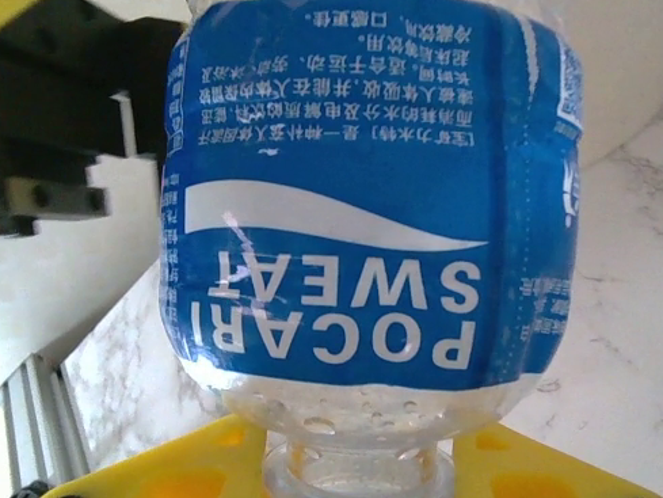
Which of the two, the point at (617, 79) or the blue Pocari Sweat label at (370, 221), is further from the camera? point at (617, 79)
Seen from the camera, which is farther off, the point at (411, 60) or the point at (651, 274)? point at (651, 274)
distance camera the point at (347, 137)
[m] 0.058
